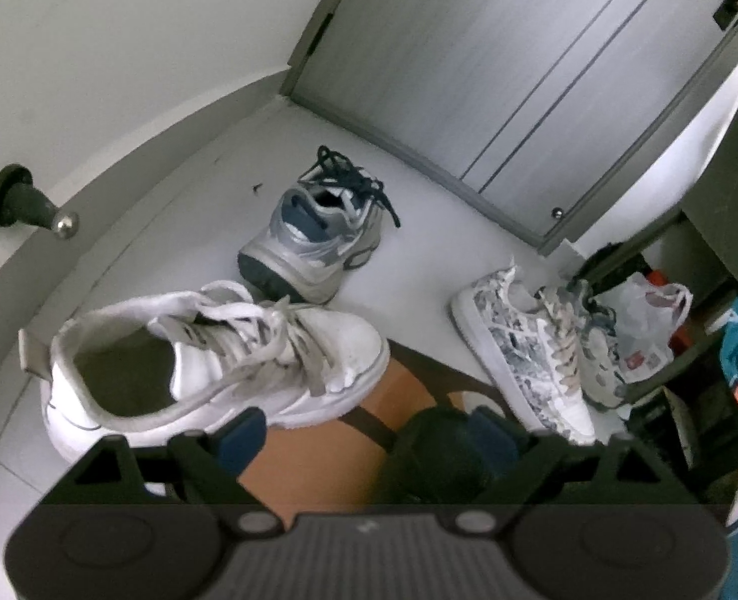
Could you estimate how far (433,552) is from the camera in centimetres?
4.7

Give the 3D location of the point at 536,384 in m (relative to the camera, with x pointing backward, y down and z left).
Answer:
(-0.415, 0.101, -0.205)

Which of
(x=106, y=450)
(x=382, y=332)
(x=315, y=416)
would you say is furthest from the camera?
(x=382, y=332)

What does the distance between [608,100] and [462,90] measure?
0.331m

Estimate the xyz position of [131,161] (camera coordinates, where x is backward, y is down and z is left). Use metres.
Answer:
(-0.286, -0.136, 0.224)

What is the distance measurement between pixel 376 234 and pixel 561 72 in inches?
22.76

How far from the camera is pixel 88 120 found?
0.201 meters

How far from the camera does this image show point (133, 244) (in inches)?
12.77

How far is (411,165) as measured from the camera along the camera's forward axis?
82.3 centimetres

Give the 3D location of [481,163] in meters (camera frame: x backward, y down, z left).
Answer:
(-0.796, -0.318, -0.258)

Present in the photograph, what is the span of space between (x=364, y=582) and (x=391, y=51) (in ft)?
2.780

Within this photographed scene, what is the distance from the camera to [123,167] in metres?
0.278

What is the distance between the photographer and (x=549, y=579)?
3.8cm

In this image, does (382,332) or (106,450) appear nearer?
(106,450)

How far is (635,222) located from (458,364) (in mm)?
730

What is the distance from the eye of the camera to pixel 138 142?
0.927ft

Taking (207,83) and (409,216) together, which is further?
(409,216)

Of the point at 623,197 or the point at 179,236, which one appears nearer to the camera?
the point at 179,236

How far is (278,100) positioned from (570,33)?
626mm

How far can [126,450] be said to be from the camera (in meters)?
0.076

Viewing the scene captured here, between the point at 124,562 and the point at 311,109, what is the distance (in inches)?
34.66

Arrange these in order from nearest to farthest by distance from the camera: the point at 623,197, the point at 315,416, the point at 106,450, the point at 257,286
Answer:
the point at 106,450 → the point at 315,416 → the point at 257,286 → the point at 623,197

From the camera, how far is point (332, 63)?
27.82 inches
